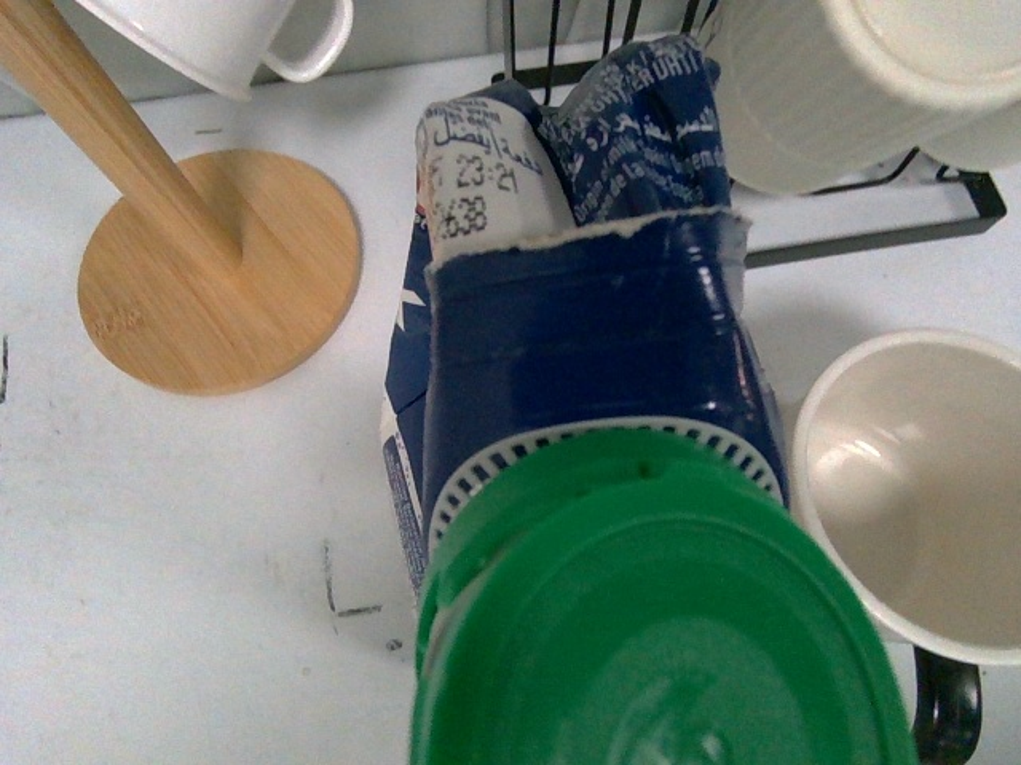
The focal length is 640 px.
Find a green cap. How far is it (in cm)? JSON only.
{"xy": [629, 609], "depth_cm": 5.8}
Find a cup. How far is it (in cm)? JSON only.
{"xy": [214, 40], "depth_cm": 17.8}
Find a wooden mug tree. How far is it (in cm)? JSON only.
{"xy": [217, 274], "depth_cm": 27.4}
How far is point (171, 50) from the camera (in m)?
0.17
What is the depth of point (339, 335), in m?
0.28
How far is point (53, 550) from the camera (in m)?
0.25
